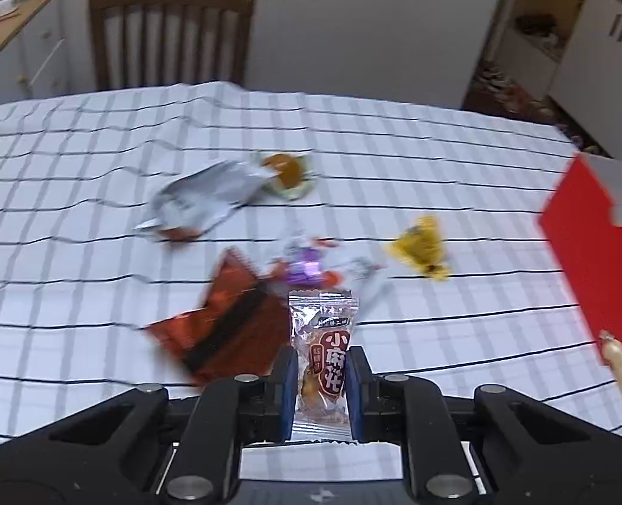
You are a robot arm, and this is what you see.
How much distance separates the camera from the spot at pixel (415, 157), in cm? 53.7 centimeters.
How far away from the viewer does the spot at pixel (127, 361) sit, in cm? 29.8 centimeters.
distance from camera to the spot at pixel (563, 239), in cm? 43.7 centimeters.
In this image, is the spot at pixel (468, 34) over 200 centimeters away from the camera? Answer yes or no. No.
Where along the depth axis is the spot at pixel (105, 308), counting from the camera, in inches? 12.7 inches.
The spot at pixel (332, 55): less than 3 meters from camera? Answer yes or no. Yes.
